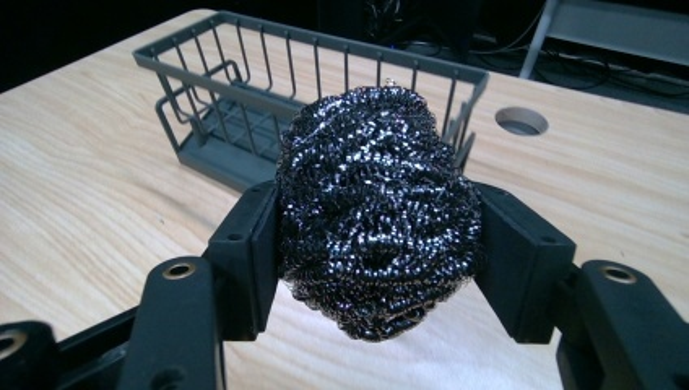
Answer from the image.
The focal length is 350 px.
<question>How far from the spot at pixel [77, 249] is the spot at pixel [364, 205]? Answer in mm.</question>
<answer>274</answer>
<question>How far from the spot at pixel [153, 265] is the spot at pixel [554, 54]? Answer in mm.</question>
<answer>2023</answer>
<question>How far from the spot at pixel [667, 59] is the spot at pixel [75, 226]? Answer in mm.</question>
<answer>1717</answer>
